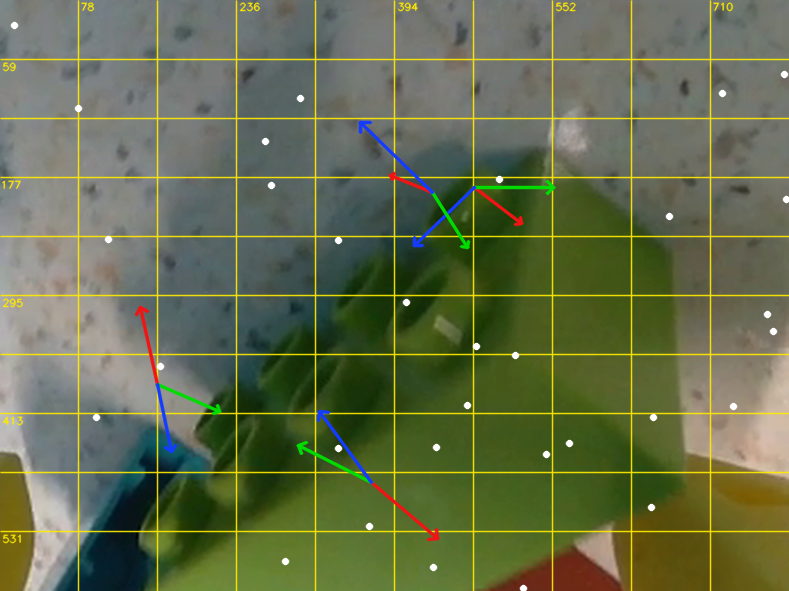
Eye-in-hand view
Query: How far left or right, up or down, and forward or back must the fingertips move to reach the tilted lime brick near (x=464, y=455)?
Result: 0.5 inches to the right / 0.7 inches up / 0.5 inches back.
